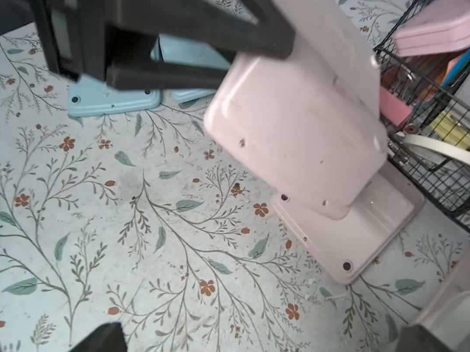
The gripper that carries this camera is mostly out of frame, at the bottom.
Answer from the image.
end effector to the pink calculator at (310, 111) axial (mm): 98
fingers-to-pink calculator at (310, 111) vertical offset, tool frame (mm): 43 up
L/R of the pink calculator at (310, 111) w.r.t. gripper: right
